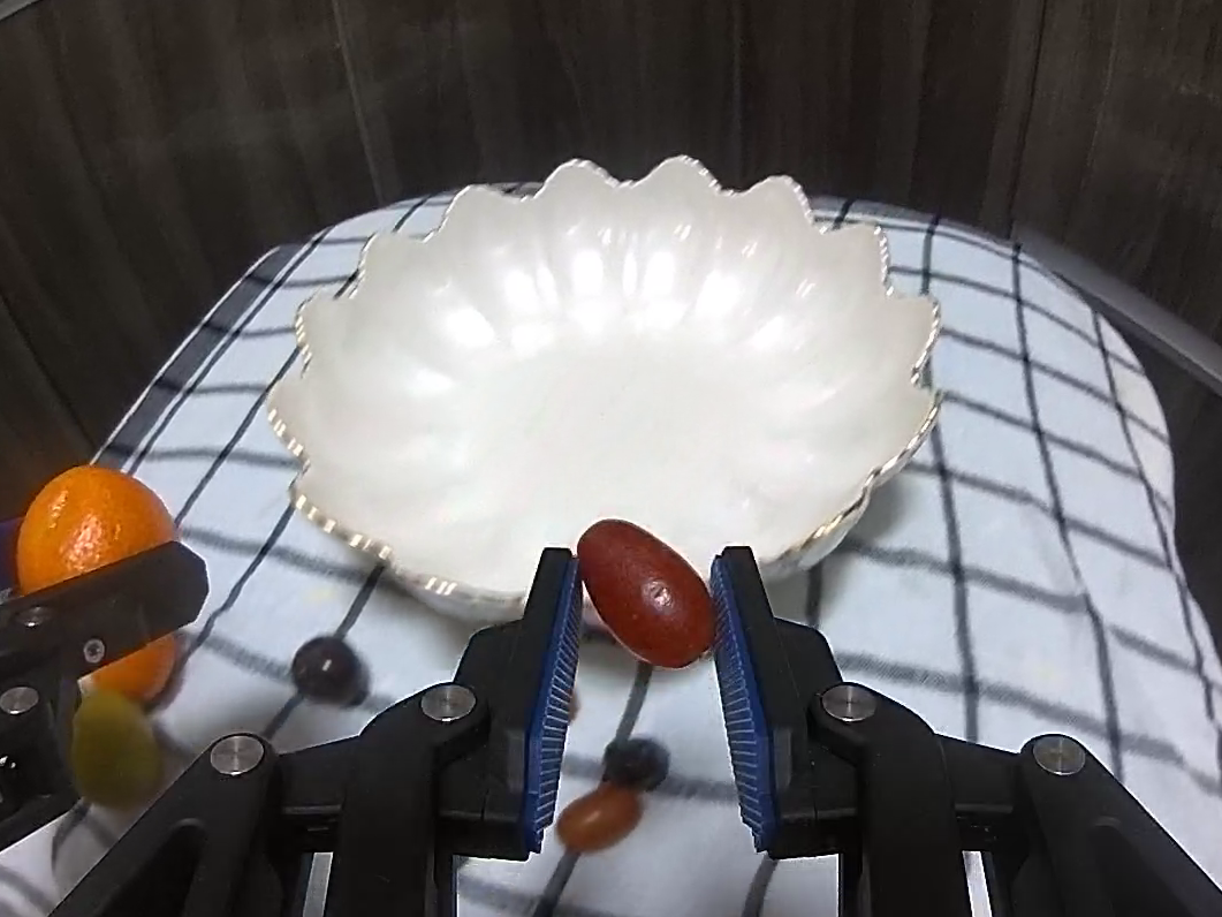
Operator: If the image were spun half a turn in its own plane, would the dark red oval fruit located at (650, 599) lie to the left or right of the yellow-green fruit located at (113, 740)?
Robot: Left
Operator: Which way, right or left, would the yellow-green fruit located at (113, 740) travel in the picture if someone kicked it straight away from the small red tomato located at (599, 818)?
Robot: Left
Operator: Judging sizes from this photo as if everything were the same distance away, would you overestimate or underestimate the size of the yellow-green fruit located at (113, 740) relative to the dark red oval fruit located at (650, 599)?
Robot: Underestimate
